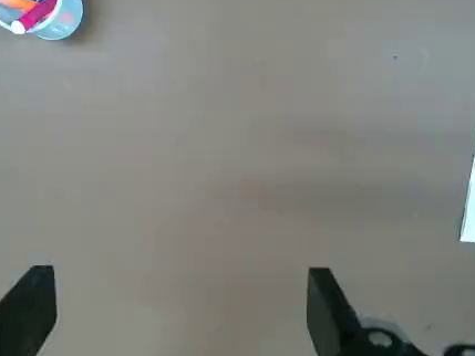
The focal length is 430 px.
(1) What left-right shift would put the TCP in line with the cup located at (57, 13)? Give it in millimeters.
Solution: 167 left
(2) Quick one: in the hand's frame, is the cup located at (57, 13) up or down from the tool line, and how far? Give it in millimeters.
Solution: 144 up
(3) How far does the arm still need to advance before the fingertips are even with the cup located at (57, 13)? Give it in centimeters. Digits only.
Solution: 34.7
